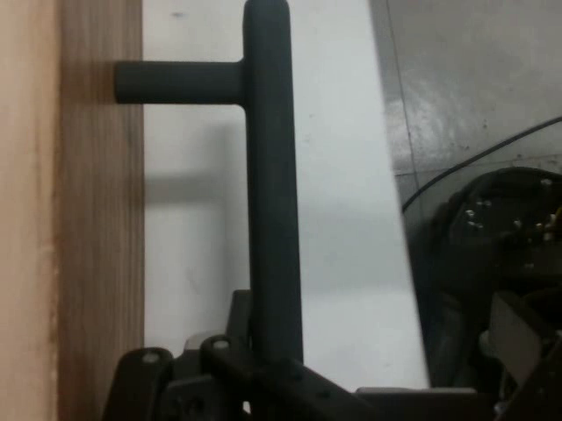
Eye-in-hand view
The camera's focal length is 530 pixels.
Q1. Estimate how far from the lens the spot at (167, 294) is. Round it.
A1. 9 in

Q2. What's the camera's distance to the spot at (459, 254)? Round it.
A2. 25 in

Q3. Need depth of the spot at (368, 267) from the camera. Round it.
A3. 9 in

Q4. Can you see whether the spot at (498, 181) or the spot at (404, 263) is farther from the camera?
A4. the spot at (498, 181)

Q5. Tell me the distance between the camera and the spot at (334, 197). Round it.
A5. 10 in

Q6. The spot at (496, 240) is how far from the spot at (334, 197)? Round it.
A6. 18 in

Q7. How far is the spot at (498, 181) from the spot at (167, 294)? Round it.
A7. 20 in

